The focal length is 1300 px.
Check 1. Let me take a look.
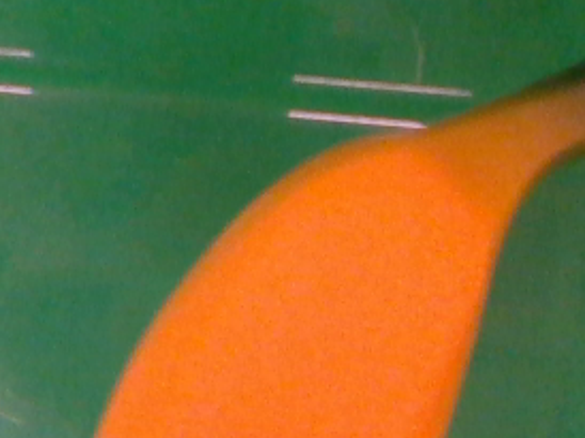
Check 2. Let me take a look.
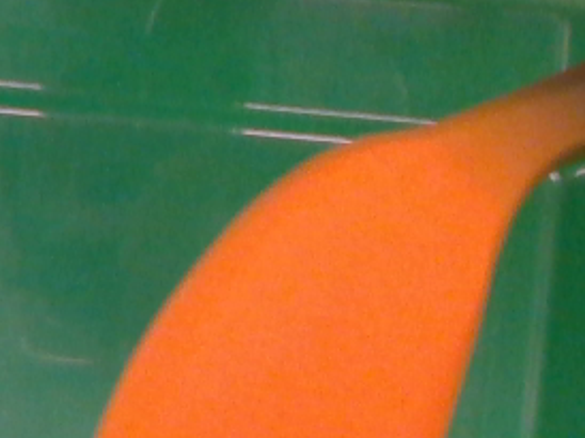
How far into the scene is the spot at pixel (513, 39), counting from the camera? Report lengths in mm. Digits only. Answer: 222
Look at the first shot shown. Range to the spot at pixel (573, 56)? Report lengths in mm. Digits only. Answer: 241
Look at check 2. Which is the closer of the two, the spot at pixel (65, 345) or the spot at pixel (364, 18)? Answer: spot at pixel (364, 18)
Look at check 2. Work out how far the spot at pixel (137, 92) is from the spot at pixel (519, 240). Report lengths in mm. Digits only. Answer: 103
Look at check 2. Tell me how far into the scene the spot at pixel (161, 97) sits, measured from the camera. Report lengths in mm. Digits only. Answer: 316
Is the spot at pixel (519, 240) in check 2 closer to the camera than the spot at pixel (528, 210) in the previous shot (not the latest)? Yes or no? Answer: no
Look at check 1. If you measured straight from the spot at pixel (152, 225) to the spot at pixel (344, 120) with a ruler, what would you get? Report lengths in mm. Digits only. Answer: 40
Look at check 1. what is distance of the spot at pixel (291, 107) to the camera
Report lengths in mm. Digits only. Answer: 238
